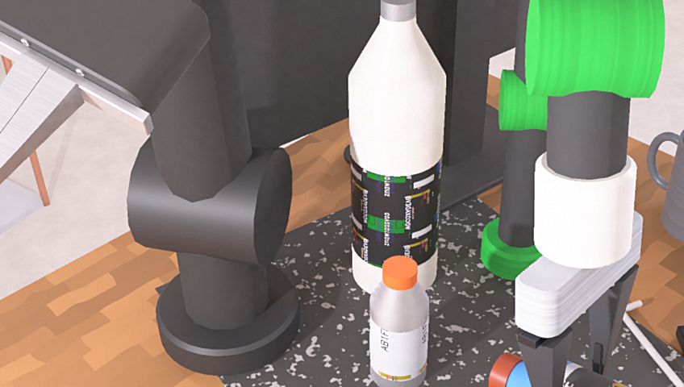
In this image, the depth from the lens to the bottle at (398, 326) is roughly 31.1 in.
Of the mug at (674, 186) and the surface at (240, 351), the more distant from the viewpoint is the mug at (674, 186).
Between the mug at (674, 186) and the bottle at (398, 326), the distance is 15.1 in.
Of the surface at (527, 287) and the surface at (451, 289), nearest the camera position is the surface at (527, 287).
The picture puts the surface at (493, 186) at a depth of 42.5 in.
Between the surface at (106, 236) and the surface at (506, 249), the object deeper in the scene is the surface at (106, 236).
